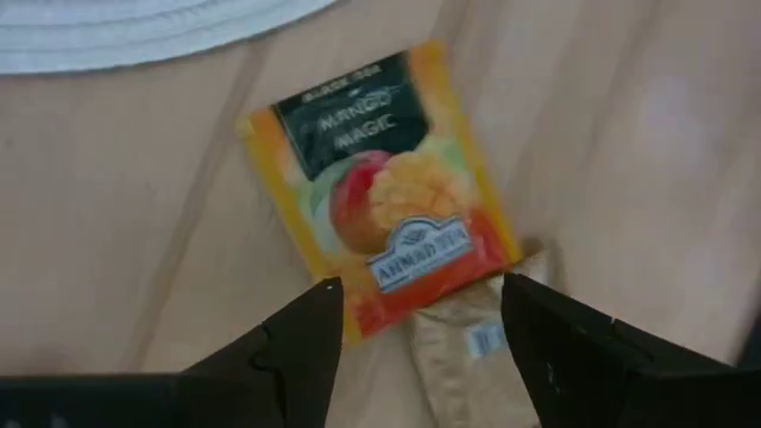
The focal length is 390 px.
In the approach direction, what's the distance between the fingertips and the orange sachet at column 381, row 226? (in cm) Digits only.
1.5
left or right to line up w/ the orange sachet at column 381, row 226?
left
